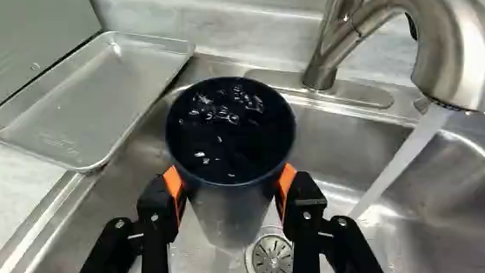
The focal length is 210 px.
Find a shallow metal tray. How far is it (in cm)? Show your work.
Pixel: (73, 116)
Endpoints: (28, 151), (182, 41)
Size in pixels = sqrt((182 - 28)^2 + (151 - 41)^2) = 189 px
True size: about 33.1 cm
Depth = focal length * true size / size in pixels = 210 * 33.1 / 189 = 36.8 cm
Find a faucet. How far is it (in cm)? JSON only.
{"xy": [455, 74], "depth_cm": 11.8}
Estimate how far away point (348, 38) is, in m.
0.255
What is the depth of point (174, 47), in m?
0.459
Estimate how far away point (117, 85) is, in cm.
40.1
